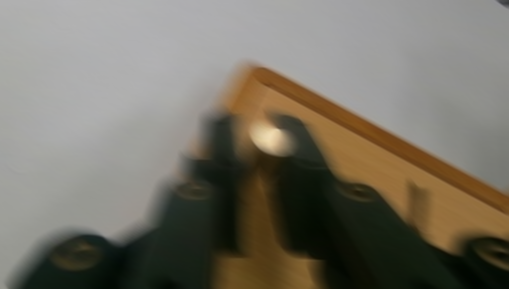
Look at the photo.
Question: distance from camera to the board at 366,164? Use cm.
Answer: Approximately 13.2 centimeters

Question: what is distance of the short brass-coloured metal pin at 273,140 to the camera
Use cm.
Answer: Approximately 8.3 centimeters

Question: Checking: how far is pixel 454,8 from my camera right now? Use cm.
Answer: Approximately 30.8 centimeters

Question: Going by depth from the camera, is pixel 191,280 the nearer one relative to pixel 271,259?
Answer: Yes

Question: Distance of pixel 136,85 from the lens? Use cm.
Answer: Approximately 14.1 centimeters

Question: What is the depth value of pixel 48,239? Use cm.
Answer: Approximately 10.2 centimeters

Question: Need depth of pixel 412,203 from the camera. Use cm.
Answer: Approximately 13.4 centimeters

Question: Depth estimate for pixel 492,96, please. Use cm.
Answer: Approximately 26.1 centimeters

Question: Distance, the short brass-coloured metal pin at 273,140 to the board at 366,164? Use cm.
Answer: Approximately 6.4 centimeters

